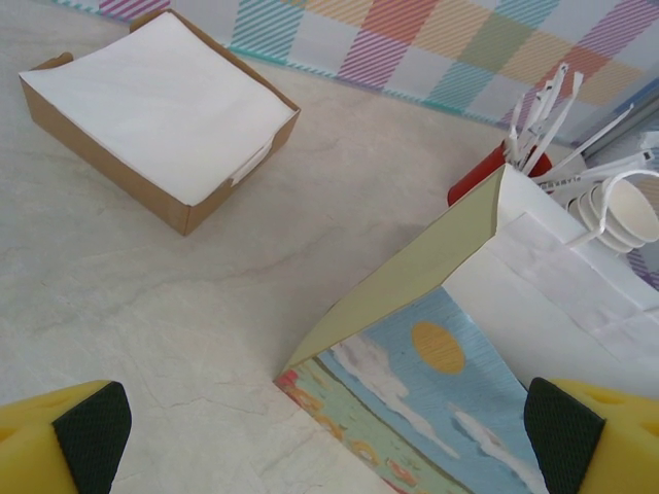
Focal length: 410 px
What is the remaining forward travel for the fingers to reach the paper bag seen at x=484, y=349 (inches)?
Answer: 2.8 in.
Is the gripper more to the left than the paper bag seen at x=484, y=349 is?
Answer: Yep.
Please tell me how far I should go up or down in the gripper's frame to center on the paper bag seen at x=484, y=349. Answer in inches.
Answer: Down 1.8 in.
